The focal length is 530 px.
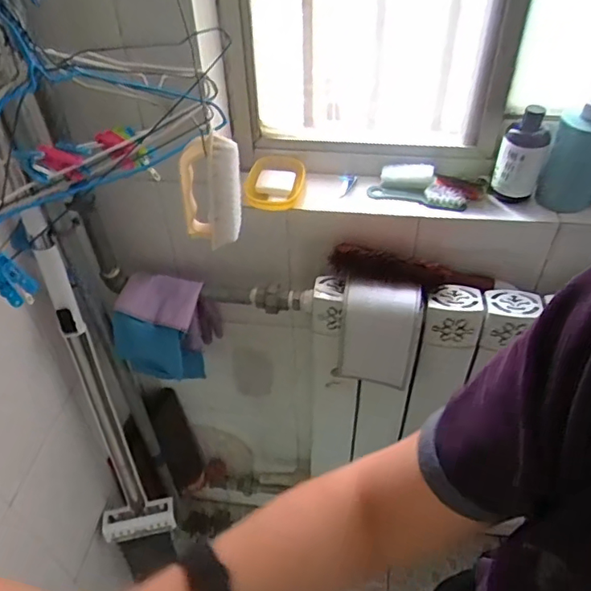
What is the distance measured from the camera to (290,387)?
1205 millimetres

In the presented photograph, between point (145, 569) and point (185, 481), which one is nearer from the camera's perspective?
point (145, 569)

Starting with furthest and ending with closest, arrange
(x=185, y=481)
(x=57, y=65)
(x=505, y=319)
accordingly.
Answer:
(x=185, y=481), (x=505, y=319), (x=57, y=65)

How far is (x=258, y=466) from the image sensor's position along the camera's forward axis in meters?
1.39

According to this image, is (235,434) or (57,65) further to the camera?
(235,434)

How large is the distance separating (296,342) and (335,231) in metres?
0.32

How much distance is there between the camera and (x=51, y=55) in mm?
549

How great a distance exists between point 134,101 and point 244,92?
17.8 centimetres

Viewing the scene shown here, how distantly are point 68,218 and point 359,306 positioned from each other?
427mm

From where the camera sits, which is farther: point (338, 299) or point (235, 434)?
point (235, 434)

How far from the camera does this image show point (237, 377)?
1126 mm

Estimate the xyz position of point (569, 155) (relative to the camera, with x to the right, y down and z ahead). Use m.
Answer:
(0.387, -0.197, 0.755)

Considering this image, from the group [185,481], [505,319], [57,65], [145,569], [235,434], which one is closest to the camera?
[57,65]

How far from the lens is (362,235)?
0.85 m

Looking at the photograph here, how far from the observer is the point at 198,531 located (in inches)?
60.75

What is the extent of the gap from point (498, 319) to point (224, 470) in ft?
2.96

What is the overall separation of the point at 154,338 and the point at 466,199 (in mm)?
535

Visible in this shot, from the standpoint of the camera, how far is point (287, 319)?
1.01 meters

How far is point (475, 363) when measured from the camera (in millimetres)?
813

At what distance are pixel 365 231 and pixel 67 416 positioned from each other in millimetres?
569

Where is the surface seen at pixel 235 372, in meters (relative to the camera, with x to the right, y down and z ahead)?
(-0.123, 0.160, 1.106)

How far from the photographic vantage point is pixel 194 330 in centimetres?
86.7

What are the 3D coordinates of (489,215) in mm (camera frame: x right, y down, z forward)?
(294, -121, 812)
